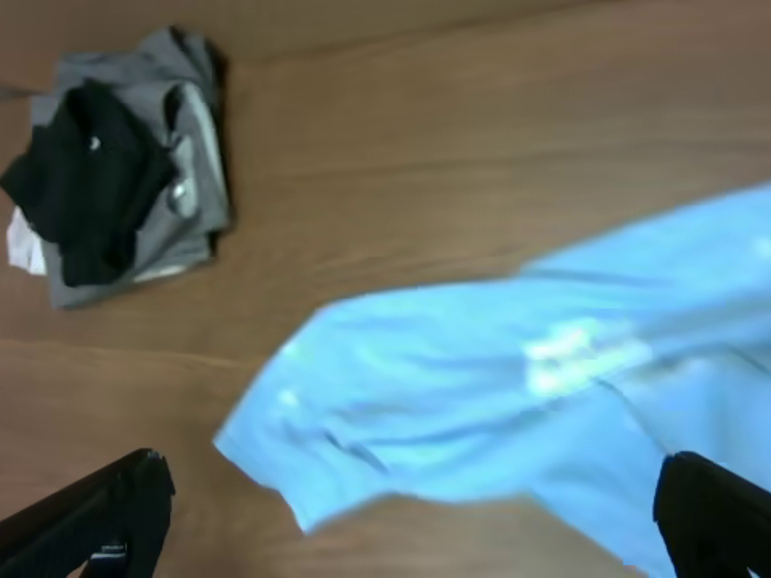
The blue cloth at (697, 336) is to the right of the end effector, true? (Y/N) Y
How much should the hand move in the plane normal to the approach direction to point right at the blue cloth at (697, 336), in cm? right: 23.1 cm and down: 14.2 cm
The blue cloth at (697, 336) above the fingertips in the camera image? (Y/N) Y
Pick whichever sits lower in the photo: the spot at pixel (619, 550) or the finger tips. the spot at pixel (619, 550)
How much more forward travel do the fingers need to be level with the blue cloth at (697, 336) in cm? 29.9 cm
